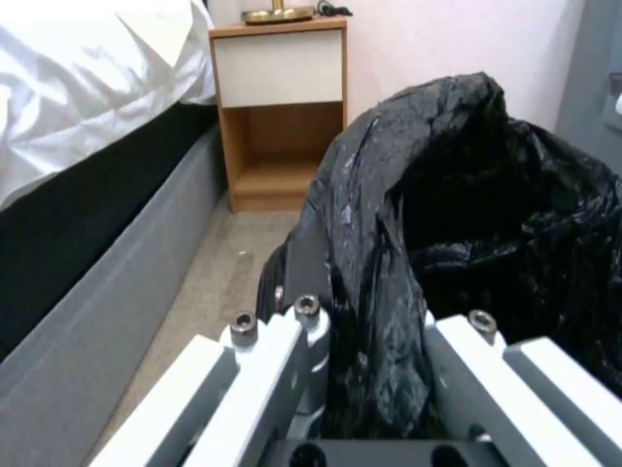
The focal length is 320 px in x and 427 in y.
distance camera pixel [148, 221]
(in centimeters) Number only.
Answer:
71.3
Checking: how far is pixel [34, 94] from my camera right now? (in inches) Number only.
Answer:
15.7
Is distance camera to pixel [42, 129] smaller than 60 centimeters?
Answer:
Yes
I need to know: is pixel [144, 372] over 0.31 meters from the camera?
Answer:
Yes
